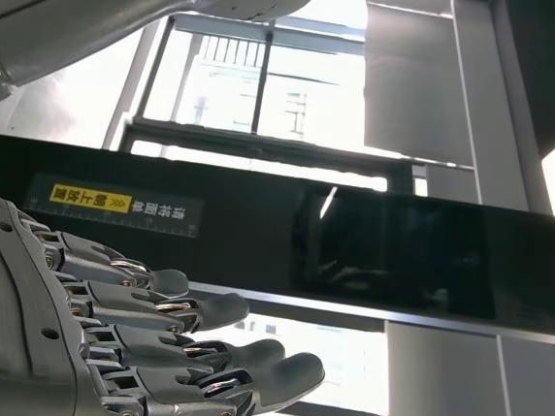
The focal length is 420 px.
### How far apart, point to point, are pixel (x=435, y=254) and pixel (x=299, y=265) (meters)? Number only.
0.167

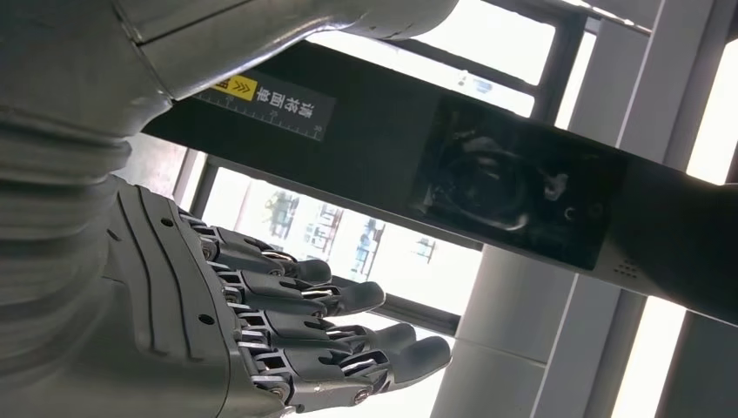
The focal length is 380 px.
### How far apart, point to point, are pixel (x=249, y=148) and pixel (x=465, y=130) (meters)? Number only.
0.239

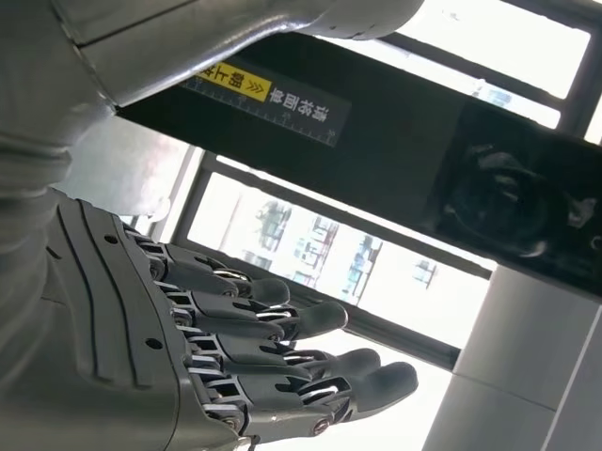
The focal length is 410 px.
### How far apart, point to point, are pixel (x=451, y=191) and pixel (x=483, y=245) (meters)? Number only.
0.070

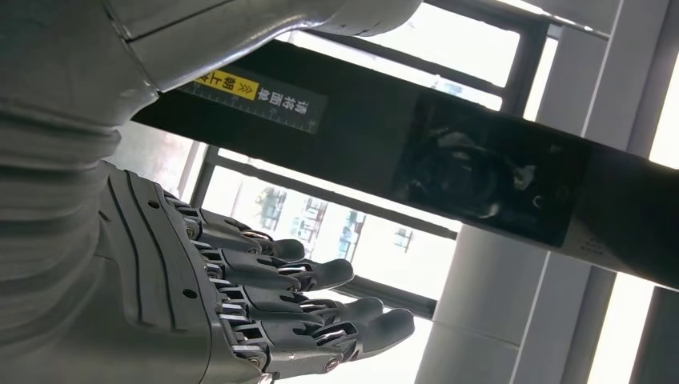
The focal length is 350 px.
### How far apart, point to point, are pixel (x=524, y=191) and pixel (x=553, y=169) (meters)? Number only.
0.049

